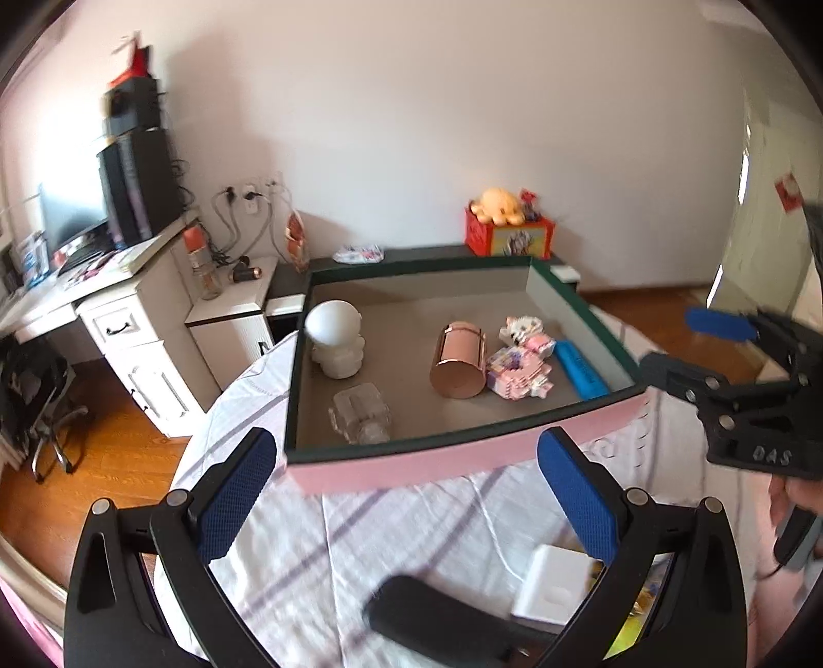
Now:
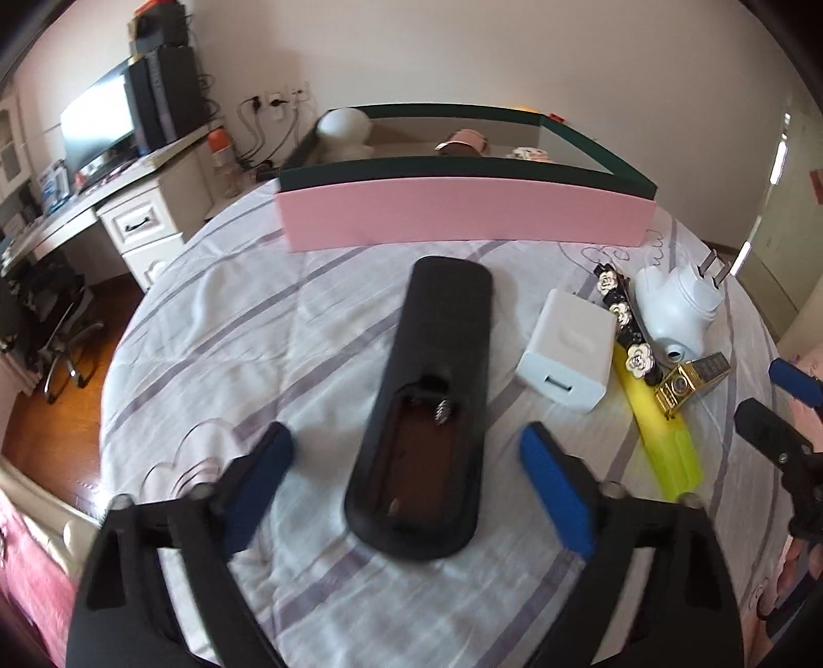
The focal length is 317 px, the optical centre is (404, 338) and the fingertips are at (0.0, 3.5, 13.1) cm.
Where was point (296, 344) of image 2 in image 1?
[341, 607]
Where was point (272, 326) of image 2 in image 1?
[316, 591]
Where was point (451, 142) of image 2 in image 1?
[445, 360]
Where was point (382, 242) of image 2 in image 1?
[391, 487]
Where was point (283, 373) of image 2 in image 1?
[338, 631]
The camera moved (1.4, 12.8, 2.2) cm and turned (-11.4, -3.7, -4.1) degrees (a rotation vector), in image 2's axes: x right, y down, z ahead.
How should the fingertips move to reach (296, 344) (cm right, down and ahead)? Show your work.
In image 1: (341, 607)
Lens distortion: too large to triangulate
Depth by eye ≈ 14.7 cm
Right of the camera ≈ -5.2 cm
Down from the camera ≈ 0.3 cm
Offset = (right, down, depth) − fingertips = (-5.2, 0.3, 14.7) − (0.0, 3.5, 13.1) = (-5.2, -3.2, 1.6) cm
Between the fingers? no
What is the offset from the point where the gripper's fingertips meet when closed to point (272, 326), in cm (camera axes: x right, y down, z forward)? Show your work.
In image 1: (316, 591)
Lens distortion: too large to triangulate
Depth by eye ≈ 15.5 cm
Right of the camera ≈ -6.9 cm
Down from the camera ≈ -0.6 cm
Offset = (right, down, depth) − fingertips = (-6.9, -0.6, 15.5) − (0.0, 3.5, 13.1) = (-6.9, -4.1, 2.4) cm
Between the fingers? no
